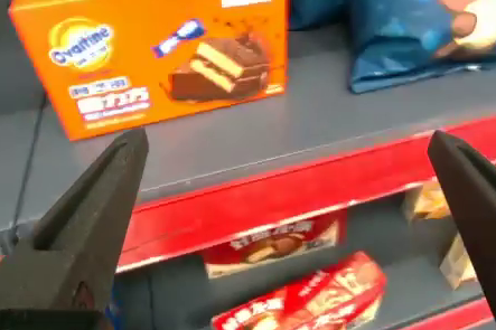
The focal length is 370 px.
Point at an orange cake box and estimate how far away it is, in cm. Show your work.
Pixel: (156, 45)
Edge pixels: (34, 65), (286, 33)
Apparent size = √((286 - 34)² + (65 - 33)²) = 254 px
Real size ≈ 17.9 cm
Depth = focal length · real size / apparent size = 370 · 17.9 / 254 = 26.1 cm
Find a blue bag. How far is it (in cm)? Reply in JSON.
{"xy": [451, 7], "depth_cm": 29.0}
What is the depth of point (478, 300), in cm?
60.6
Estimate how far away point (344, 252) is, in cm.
66.0
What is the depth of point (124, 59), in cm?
25.3
